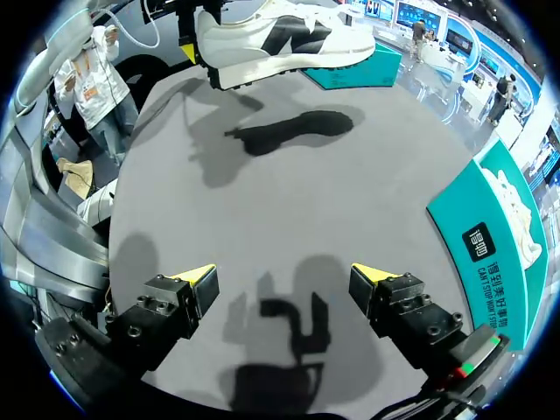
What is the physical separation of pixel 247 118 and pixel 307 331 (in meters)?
0.43

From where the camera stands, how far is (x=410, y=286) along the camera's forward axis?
6.2 cm

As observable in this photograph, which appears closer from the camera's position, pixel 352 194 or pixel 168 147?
pixel 352 194

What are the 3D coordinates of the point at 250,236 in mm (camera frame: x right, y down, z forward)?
(-47, 50, 259)

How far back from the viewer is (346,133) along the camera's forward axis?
358 millimetres

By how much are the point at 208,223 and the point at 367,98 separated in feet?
1.68

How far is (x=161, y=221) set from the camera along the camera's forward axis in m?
0.28

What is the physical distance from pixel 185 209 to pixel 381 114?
19.73 inches

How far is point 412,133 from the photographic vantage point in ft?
1.19

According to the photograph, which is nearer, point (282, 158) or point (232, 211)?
point (232, 211)

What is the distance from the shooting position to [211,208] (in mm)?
284

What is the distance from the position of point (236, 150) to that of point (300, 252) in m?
0.23

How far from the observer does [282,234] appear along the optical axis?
0.26 m

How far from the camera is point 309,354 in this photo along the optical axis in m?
0.17

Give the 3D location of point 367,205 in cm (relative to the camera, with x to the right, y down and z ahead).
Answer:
(13.2, 0.6, 27.5)

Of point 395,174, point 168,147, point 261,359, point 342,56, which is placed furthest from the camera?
point 168,147

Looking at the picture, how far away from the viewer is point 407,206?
270 mm

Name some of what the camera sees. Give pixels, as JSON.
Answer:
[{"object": "white sneaker", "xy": [281, 39]}]
